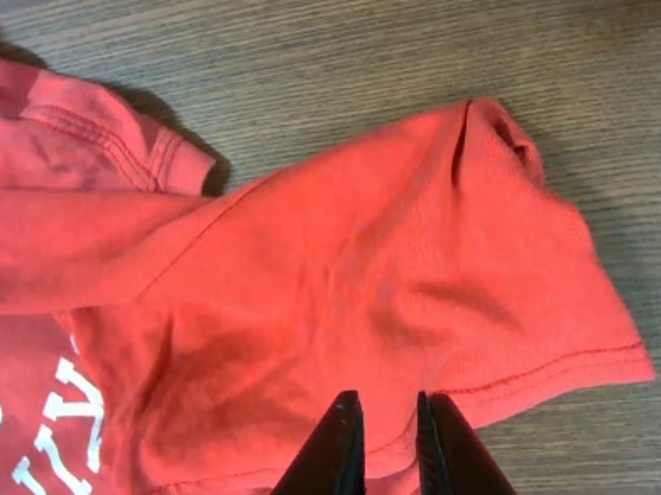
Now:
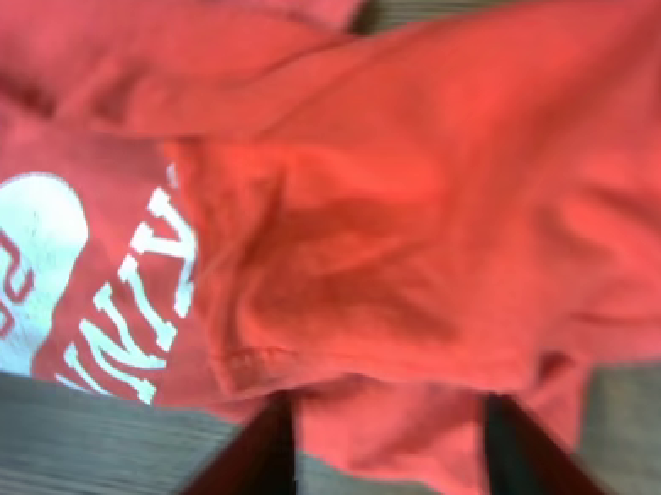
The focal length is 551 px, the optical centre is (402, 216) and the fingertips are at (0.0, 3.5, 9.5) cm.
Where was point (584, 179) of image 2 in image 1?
[409, 280]
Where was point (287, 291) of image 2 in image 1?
[183, 428]
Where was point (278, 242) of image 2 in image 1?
[170, 384]
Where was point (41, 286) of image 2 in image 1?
out of view
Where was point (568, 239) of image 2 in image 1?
[410, 331]
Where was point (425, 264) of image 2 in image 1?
[300, 376]
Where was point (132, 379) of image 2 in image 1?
out of view
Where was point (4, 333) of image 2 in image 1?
out of view
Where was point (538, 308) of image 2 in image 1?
[398, 394]
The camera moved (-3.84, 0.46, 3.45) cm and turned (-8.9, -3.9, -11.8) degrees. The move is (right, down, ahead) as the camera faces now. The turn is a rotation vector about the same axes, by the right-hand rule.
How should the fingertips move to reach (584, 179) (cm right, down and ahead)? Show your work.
In image 1: (409, 280)
Lens distortion: small
Without the rotation = (409, 280) rotated by (8.9, 3.9, 11.8) degrees = (442, 199)
Shift in x = 442 - 584 = -142 px
Pixels from centre = 442 - 402 = 40 px
Depth = (focal length × move right - pixels from centre × move ahead) / shift = (551 × (-3.84) - 40 × 3.45) / (-142) = (-2115.84 - 138) / (-142) = -2253.84 / (-142) = 15.9 cm
Right of the camera = (x - centre x) × depth / focal length = (584 - 402) × 15.9 / 551 = 5.3 cm
Down from the camera = (y - centre y) × depth / focal length = (179 - 216) × 15.9 / 551 = -1.1 cm
From the fingertips = (right, down, depth) - fingertips = (5.3, -1.1, 15.9) - (0.0, 3.5, 9.5) = (5.3, -4.6, 6.4) cm
Is that point where the fingertips would close? no
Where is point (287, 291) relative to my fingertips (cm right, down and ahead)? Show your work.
In image 1: (183, 428)
Lens distortion: small
Without the rotation = (183, 428) rotated by (8.9, 3.9, 11.8) degrees = (205, 290)
Shift in x = 205 - 287 = -82 px
Pixels from centre = 205 - 402 = -197 px
Depth = (focal length × move right - pixels from centre × move ahead) / shift = (551 × (-3.84) - (-197) × 3.45) / (-82) = (-2115.84 - (-679.65)) / (-82) = -1436.19 / (-82) = 17.5 cm
Right of the camera = (x - centre x) × depth / focal length = (287 - 402) × 17.5 / 551 = -3.7 cm
Down from the camera = (y - centre y) × depth / focal length = (291 - 216) × 17.5 / 551 = 2.4 cm
From the fingertips = (right, down, depth) - fingertips = (-3.7, 2.4, 17.5) - (0.0, 3.5, 9.5) = (-3.7, -1.1, 8.0) cm
Is that point where the fingertips would close? no
